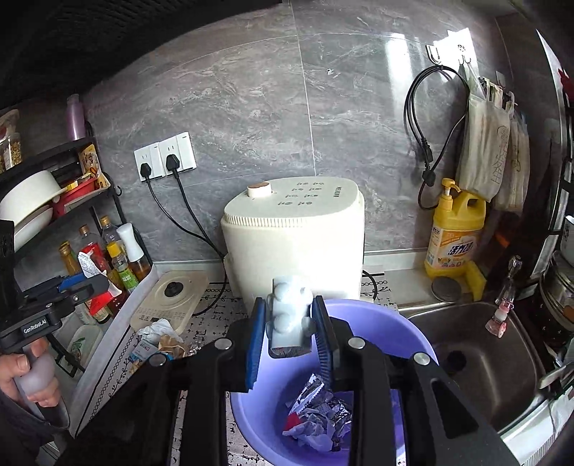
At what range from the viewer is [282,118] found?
1.258ft

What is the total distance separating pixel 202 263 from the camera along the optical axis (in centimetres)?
57.6

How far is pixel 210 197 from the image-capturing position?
484 millimetres

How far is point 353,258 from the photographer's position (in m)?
0.277

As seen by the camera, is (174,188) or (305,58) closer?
(305,58)

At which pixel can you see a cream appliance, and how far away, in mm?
(294, 233), 245 mm

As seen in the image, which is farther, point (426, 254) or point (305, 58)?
point (426, 254)

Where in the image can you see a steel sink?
[466, 344]

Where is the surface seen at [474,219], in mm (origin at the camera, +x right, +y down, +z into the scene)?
(417, -58, 356)

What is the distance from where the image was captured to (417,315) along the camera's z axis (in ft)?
1.282

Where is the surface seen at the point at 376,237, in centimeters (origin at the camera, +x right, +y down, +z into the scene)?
(21.2, -2.0, 49.5)

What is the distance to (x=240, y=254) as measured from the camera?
0.290m

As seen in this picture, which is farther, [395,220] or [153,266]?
[153,266]

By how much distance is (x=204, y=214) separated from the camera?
20.04 inches

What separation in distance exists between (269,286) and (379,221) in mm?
316

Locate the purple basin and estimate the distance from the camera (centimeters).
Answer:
(387, 319), 21.5 centimeters

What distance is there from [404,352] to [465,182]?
37.5cm

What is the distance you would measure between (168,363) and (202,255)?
1.771ft

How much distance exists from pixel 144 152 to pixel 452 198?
72.1 centimetres

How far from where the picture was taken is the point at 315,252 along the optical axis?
10.03 inches
